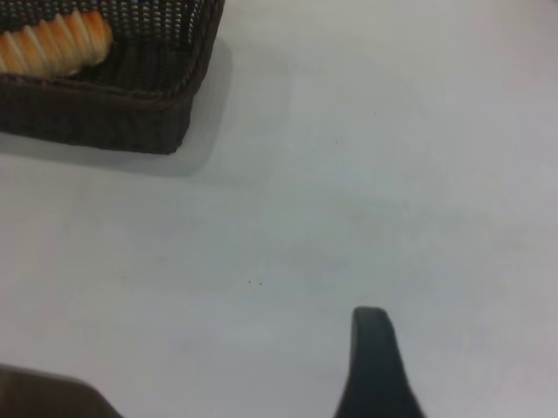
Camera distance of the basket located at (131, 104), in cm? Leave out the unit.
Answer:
42.3
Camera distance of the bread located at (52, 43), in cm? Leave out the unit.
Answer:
51.4
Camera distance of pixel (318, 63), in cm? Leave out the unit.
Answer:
60.8
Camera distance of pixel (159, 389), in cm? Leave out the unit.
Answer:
41.5
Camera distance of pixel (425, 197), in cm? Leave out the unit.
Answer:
52.4
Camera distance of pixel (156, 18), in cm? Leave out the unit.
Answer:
56.6
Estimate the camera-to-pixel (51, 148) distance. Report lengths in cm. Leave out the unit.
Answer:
52.2
